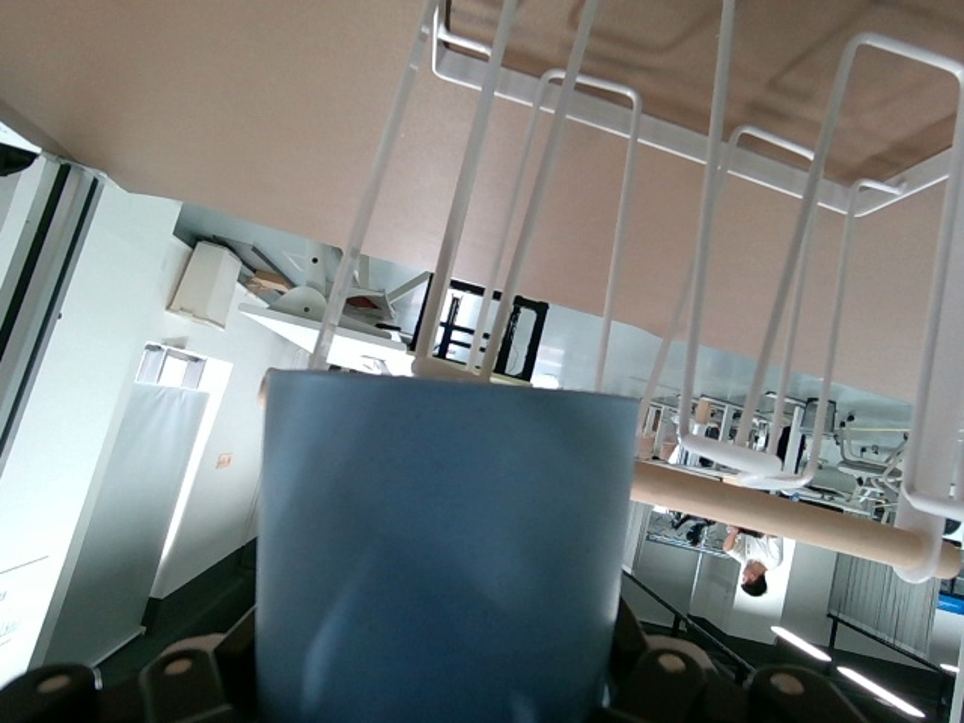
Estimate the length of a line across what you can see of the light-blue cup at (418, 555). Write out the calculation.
Physical size ≈ 6.4 cm
Edge pixels: (260, 544), (617, 569)
Size in the image = √((617 − 260)² + (569 − 544)²) = 358 px
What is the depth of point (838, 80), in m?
0.201
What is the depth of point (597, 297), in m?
0.602
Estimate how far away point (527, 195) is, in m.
0.393
